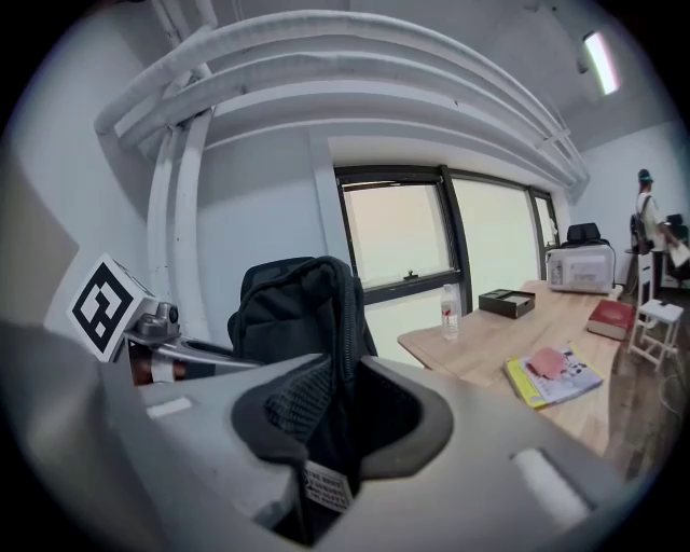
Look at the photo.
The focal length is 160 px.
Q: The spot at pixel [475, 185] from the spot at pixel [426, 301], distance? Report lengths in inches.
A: 48.8 in
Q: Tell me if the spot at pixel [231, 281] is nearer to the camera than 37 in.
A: yes
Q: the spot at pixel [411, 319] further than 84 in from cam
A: no
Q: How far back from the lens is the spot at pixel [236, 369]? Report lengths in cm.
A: 11.5 cm
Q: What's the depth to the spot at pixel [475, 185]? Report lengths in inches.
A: 47.4 in
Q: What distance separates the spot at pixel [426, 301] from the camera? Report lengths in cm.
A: 115.0 cm
